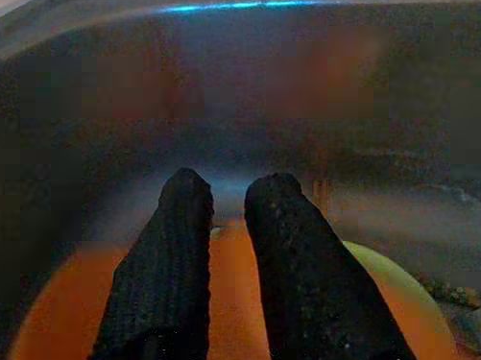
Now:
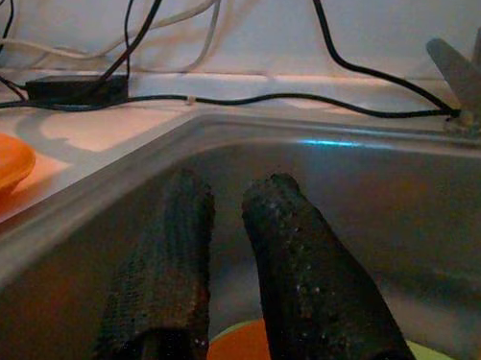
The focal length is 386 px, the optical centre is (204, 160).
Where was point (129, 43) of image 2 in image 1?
out of view
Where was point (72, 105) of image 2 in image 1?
out of view
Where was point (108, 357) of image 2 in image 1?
on the gripper
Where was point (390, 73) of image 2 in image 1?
out of view
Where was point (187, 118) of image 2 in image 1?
out of view
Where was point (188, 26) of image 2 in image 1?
out of view
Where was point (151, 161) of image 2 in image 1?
out of view
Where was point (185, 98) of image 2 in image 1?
out of view
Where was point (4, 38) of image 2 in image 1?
out of view
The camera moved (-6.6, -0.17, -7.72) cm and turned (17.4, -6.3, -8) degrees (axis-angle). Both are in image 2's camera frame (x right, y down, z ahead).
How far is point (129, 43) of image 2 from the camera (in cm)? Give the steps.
Same point in image 1: out of view, so can't triangulate
Depth ≈ 51.2 cm
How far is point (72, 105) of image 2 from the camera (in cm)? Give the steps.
Same point in image 1: out of view, so can't triangulate
Depth ≈ 51.5 cm
